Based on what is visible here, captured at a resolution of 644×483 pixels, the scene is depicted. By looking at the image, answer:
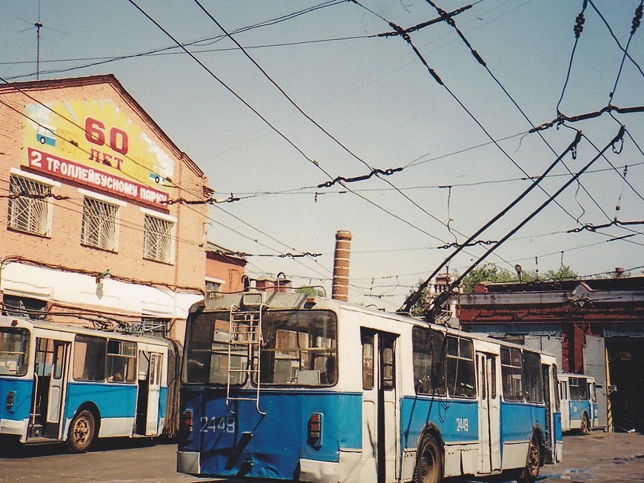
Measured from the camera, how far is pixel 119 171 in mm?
28839

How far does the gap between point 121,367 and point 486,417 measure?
9402 millimetres

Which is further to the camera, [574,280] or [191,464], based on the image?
[574,280]

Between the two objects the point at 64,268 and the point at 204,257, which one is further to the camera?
the point at 204,257

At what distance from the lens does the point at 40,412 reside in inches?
671

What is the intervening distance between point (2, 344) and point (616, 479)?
13.1 meters

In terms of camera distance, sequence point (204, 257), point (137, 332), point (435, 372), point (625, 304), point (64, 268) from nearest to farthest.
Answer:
1. point (435, 372)
2. point (137, 332)
3. point (64, 268)
4. point (204, 257)
5. point (625, 304)

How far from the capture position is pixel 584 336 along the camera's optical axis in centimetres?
4133

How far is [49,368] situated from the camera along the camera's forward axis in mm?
17213

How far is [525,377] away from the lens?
1697 centimetres

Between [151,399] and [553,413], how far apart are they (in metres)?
9.96

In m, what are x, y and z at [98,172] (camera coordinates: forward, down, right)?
(27.76, -2.38, -7.77)

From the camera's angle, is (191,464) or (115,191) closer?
(191,464)

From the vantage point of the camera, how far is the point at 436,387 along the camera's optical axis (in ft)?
41.9

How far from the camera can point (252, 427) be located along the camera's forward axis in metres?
10.5

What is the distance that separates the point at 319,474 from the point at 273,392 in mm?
1199

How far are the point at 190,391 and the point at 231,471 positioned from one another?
50.2 inches

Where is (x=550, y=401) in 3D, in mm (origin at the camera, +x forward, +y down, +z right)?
(18464, 3593, 5134)

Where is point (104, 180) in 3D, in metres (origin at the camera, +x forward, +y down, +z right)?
(28.03, -2.15, -7.61)

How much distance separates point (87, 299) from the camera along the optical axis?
2738cm

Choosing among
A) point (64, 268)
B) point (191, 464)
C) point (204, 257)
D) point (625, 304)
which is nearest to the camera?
point (191, 464)

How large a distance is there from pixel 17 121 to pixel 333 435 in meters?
18.5

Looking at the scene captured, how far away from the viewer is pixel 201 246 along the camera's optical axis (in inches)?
1317
